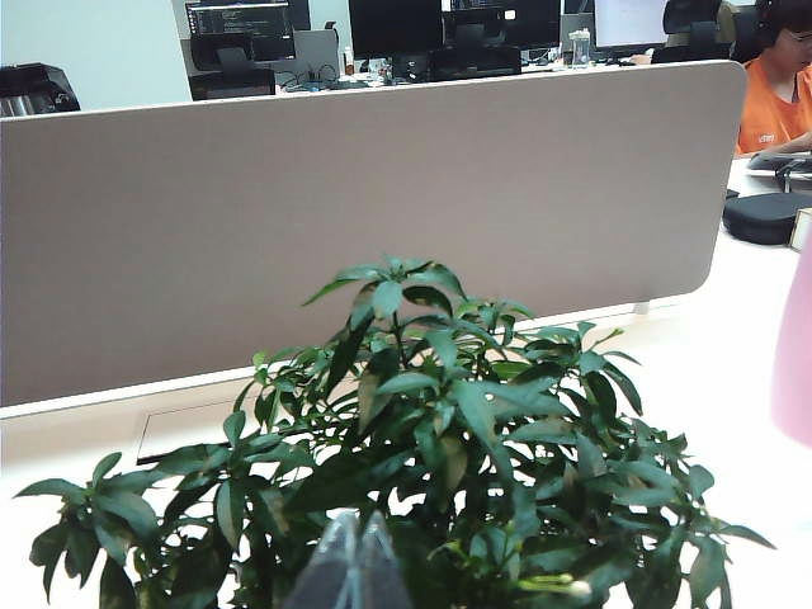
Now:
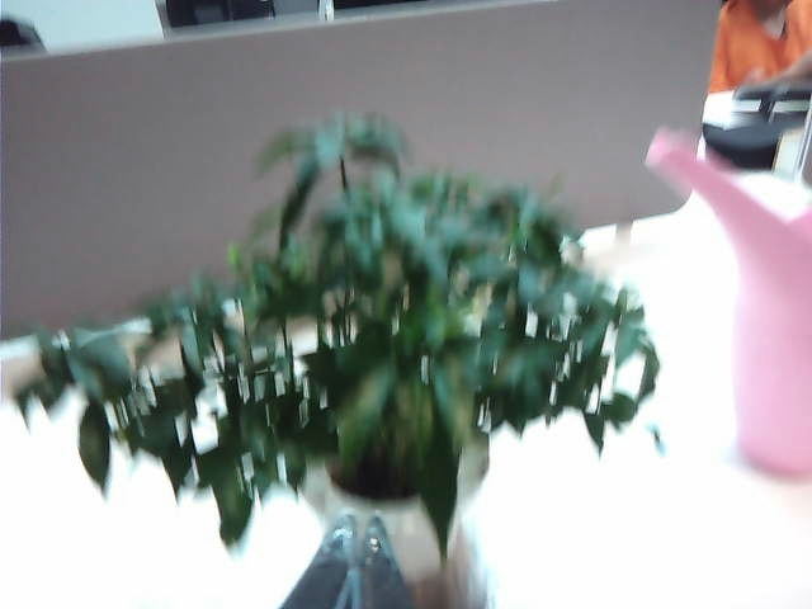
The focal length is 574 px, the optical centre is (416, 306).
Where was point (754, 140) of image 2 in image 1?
[772, 212]
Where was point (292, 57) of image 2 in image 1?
[320, 133]
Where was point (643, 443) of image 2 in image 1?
hidden
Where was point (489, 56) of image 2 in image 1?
[514, 135]
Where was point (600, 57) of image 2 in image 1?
[624, 138]
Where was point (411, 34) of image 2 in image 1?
[438, 114]
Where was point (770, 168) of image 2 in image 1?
[788, 242]
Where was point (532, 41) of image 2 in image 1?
[557, 122]
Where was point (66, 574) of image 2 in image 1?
out of view
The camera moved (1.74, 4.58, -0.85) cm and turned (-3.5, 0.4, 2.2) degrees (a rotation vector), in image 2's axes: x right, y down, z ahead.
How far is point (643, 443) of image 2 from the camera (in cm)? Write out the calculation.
Match in image 1: hidden, so can't triangulate
Depth ≈ 50.4 cm
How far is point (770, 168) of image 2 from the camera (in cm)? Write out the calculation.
Match in image 1: (788, 242)
Lens distortion: small
With the camera's turn undone = (788, 242) rotated by (3.5, -0.4, -2.2) degrees = (782, 192)
Shift in y = 192 - 168 = 24 px
Pixels from centre = 192 - 306 = -114 px
Depth = (focal length * move down - pixels from centre * move ahead) / shift = (574 * 4.58 - (-114) * (-0.85)) / 24 = (2628.92 - 96.9) / 24 = 2532.02 / 24 = 105.5 cm
